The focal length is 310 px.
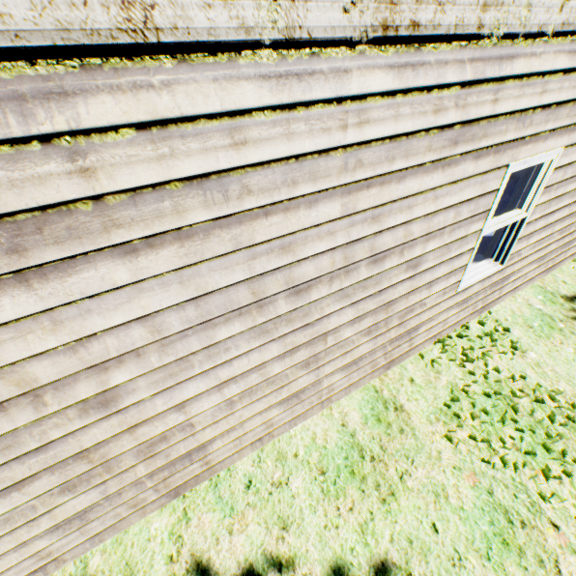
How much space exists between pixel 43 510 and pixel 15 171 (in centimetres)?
239

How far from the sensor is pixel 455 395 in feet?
12.6

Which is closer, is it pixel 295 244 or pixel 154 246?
pixel 154 246

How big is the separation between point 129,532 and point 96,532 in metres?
0.31

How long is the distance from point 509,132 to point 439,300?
6.19ft

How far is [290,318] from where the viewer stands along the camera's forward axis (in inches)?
99.2

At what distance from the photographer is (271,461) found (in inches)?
131

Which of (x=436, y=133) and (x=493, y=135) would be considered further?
(x=493, y=135)

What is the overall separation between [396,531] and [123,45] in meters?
3.93

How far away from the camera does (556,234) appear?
4.95 meters

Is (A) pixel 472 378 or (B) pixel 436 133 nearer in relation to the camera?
(B) pixel 436 133

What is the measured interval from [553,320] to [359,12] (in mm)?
5506

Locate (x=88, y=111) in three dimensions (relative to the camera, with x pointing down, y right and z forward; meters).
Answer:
(-0.68, -0.77, 1.20)

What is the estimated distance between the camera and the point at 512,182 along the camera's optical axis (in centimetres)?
974

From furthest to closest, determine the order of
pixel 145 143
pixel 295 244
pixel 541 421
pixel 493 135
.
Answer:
1. pixel 541 421
2. pixel 493 135
3. pixel 295 244
4. pixel 145 143

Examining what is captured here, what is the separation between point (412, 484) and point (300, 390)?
1.47m

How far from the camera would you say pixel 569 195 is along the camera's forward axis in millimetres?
4372

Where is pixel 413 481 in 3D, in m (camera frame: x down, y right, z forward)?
(2.00, 1.29, 3.17)

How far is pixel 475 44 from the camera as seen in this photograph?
6.76 ft

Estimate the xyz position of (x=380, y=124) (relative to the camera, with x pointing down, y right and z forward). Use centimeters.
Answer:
(-103, 58, 198)

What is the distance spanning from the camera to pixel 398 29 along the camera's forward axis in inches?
67.4

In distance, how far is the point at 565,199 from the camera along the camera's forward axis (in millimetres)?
4370

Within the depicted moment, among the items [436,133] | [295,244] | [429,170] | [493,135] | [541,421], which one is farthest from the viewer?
[541,421]
